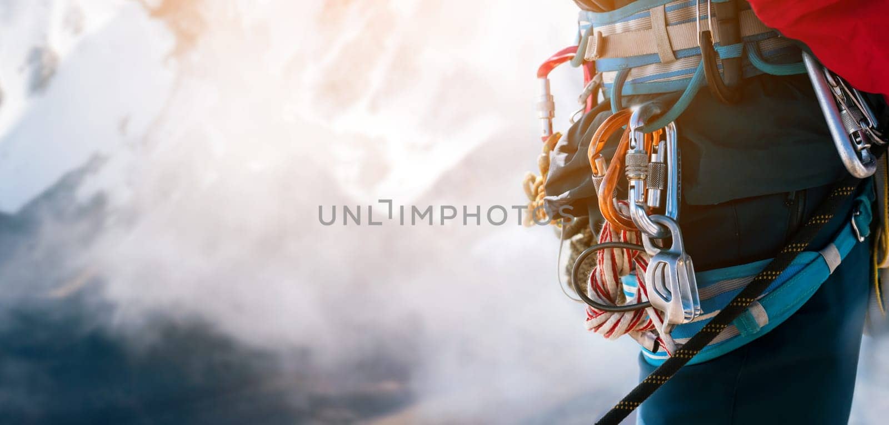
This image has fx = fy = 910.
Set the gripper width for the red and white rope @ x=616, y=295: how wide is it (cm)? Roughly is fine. Best guess: 5 centimeters.
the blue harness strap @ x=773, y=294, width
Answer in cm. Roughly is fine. Close to 5 centimeters.
